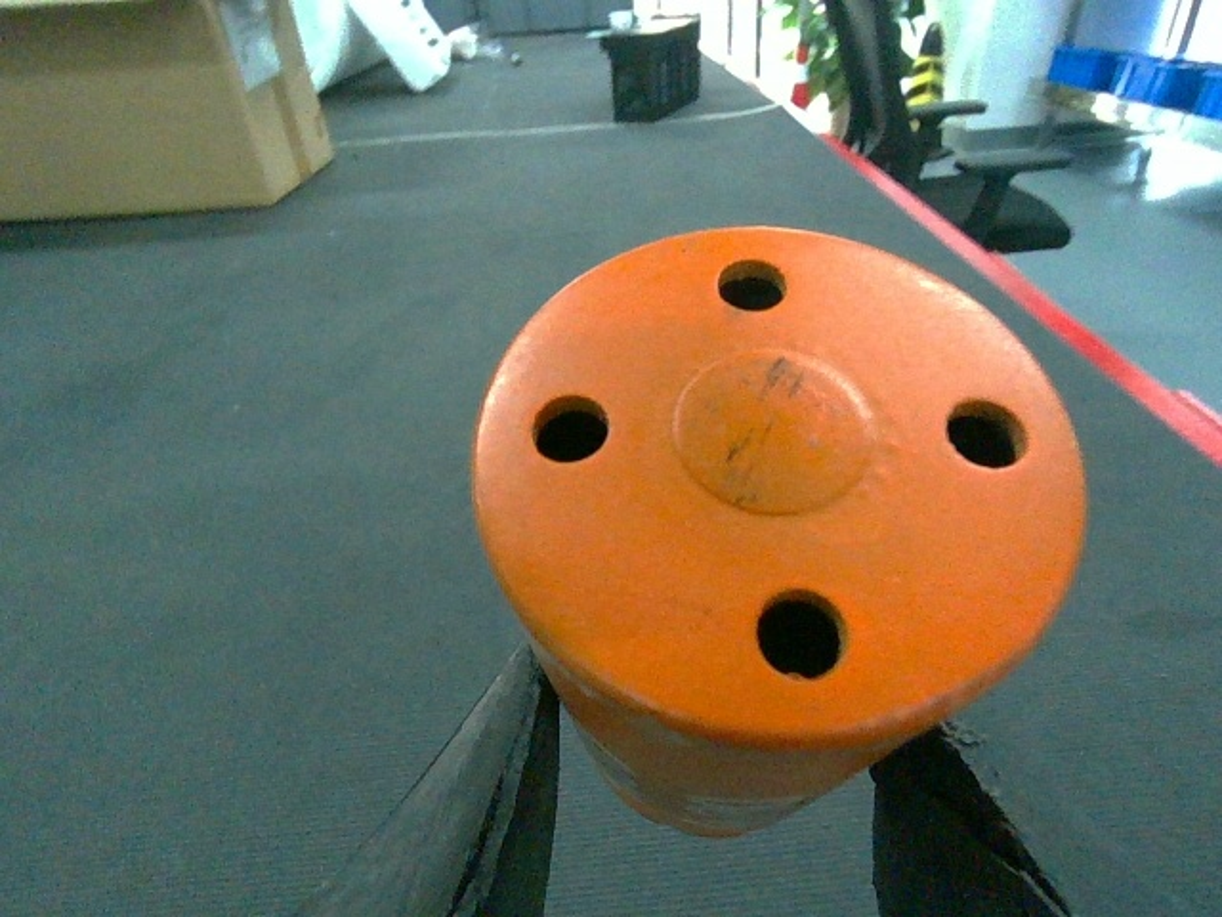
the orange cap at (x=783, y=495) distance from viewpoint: 6.2 centimeters
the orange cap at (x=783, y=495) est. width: 5.0 centimeters
